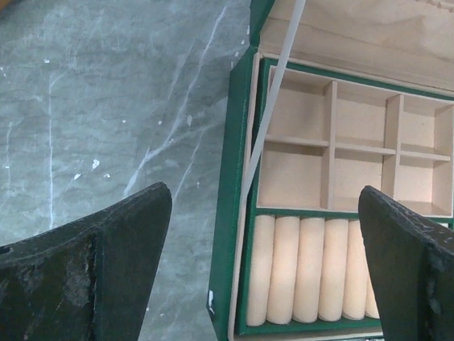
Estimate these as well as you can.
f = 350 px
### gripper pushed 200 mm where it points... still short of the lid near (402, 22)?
no

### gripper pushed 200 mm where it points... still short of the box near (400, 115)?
no

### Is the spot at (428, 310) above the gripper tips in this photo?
no

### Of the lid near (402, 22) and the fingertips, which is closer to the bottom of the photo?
the fingertips

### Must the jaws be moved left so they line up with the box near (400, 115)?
no

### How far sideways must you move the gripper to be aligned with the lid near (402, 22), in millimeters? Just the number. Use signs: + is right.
+81

